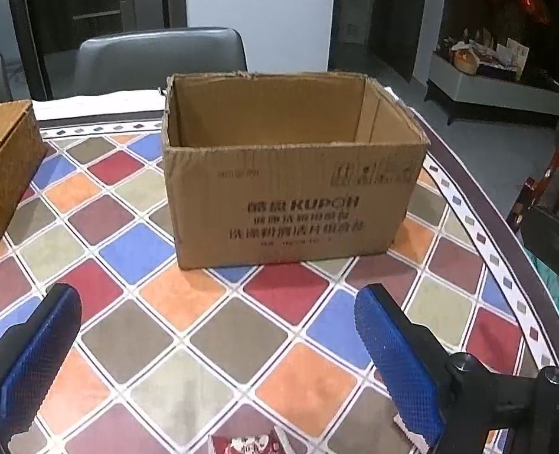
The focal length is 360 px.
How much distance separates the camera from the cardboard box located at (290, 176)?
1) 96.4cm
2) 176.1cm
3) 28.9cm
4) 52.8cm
3
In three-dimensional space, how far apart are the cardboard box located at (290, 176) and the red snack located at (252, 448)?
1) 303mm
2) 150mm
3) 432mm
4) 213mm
4
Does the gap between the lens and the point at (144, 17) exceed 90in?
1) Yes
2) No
2
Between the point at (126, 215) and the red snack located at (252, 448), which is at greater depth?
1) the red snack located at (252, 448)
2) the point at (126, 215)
2
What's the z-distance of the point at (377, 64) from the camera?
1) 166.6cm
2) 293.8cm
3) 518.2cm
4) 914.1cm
2
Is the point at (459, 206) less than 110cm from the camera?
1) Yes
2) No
1
